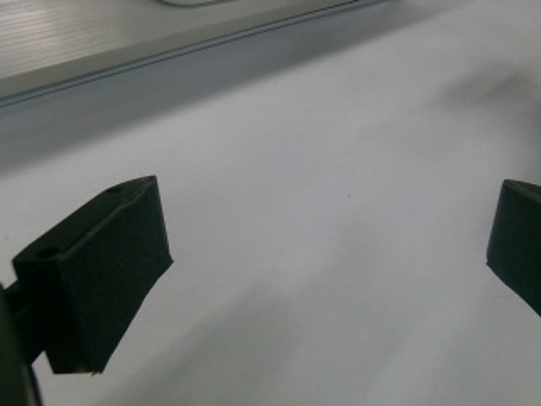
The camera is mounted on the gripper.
I'd like the distance from the camera to the spot at pixel (352, 224). Measure in metres. Answer in a sentence.

The distance from the camera to the spot at pixel (352, 224) is 0.168 m.

Of the spot at pixel (251, 257) and the spot at pixel (327, 83), which has the smaller depth? Answer in a sentence.

Measured from the camera, the closer of the spot at pixel (251, 257) and the spot at pixel (327, 83) is the spot at pixel (251, 257).

Let me know the depth of the spot at pixel (58, 197). Measure in metres. Answer in a sentence.

Along the camera's viewing axis, the spot at pixel (58, 197) is 0.162 m out.

What's the depth to the spot at pixel (81, 361), in metres? Answer in a sentence.

The distance between the lens and the spot at pixel (81, 361) is 0.070 m.

For the spot at pixel (261, 268) and the spot at pixel (66, 351), which is farther from the camera? Answer in a sentence.

Of the pair the spot at pixel (261, 268) and the spot at pixel (66, 351), the one farther out is the spot at pixel (261, 268).

